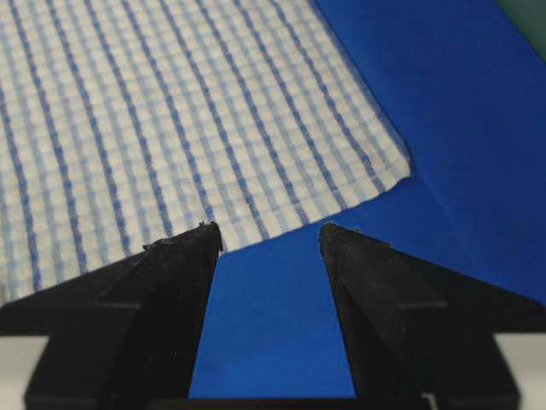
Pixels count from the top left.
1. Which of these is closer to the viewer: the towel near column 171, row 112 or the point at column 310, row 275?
The point at column 310, row 275.
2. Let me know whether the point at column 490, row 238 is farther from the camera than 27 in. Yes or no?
No.
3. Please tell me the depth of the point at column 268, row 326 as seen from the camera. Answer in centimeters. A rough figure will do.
32 cm.
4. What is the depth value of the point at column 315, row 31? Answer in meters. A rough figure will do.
0.42 m.
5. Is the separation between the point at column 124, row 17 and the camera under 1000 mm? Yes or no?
Yes.
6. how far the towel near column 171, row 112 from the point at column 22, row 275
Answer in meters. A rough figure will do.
0.14 m.
